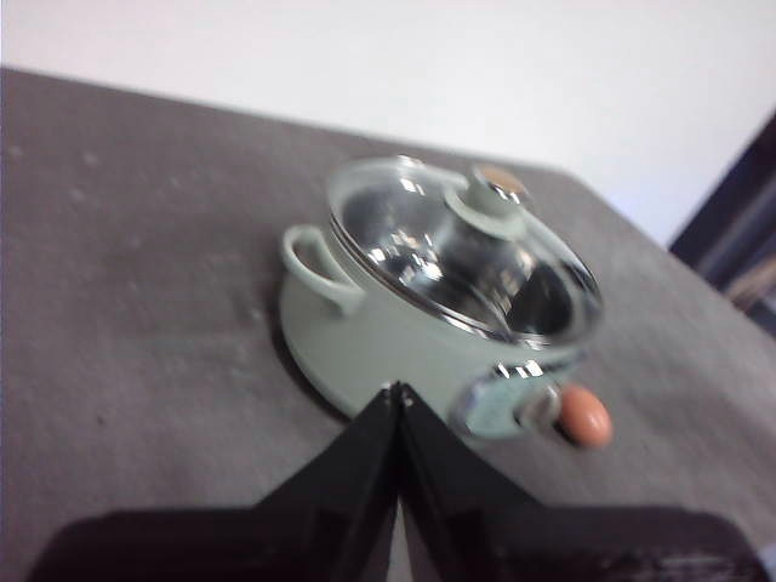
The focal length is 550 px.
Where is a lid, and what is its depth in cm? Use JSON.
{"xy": [429, 251], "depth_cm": 49.9}
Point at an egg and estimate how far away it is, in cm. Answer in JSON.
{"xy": [586, 421], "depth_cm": 49.7}
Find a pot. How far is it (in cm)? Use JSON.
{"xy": [451, 237], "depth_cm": 44.2}
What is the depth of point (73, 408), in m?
0.353
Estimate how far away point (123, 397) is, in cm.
37.3
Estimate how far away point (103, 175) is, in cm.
56.4
